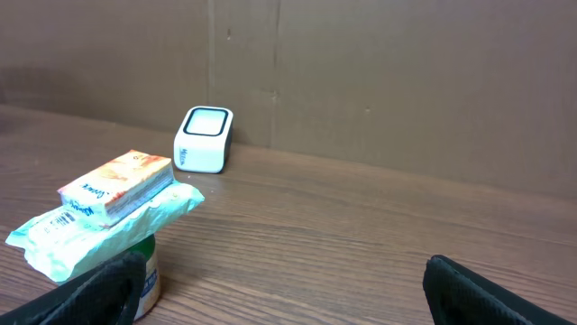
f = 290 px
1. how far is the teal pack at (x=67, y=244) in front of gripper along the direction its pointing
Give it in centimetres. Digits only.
9.0
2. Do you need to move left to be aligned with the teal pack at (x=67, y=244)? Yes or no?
Yes
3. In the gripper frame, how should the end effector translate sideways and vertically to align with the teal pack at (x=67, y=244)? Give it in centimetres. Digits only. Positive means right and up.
[-15.6, -6.8]
